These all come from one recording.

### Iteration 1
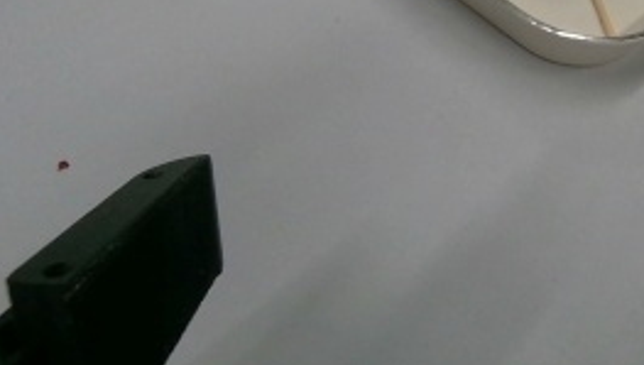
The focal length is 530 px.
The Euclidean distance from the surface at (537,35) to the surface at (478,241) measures 0.064 m.
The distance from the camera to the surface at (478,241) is 0.132 m.
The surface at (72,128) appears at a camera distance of 0.162 m.
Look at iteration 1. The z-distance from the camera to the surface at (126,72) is 0.171 m.

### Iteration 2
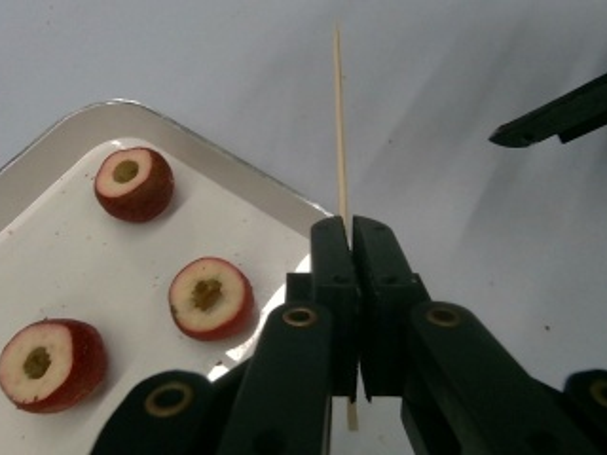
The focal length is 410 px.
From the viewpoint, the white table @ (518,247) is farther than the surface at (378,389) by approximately 0.095 m.
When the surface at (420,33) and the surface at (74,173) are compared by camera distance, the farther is the surface at (420,33).

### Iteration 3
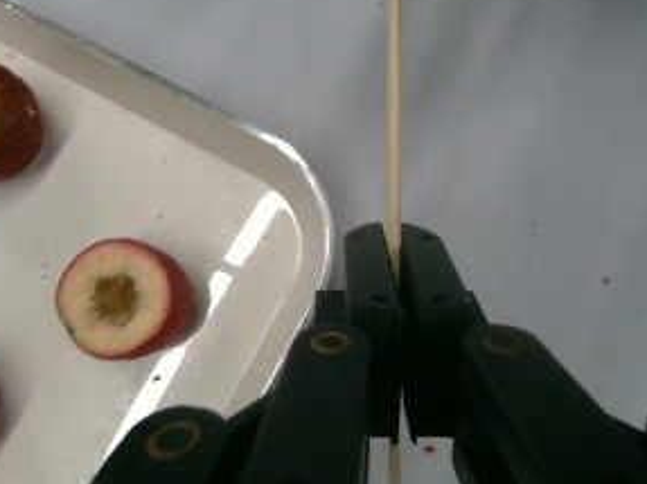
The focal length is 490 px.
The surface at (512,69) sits 0.142 m from the camera.
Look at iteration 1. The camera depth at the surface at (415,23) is 0.170 m.

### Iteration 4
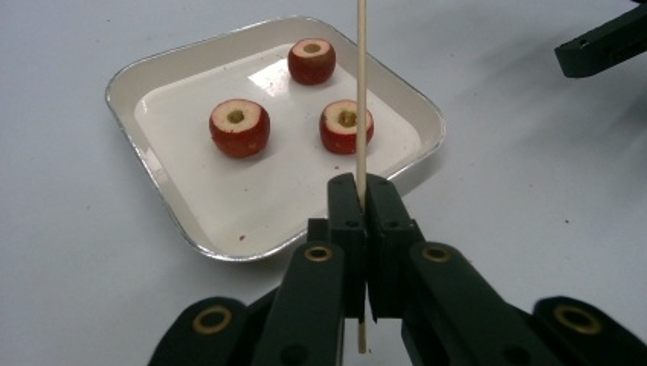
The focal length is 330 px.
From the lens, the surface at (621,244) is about 0.167 m away.
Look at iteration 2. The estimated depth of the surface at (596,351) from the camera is 0.152 m.
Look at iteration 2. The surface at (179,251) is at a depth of 0.171 m.
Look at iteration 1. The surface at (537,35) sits 0.146 m from the camera.
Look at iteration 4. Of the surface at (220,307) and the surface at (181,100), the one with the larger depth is the surface at (181,100).
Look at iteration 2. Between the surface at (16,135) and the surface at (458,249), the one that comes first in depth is the surface at (458,249).
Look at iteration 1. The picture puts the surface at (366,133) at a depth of 0.152 m.
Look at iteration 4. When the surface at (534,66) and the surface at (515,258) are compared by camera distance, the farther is the surface at (534,66).
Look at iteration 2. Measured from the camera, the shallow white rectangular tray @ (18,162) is 0.174 m away.
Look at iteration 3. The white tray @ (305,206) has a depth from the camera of 0.128 m.
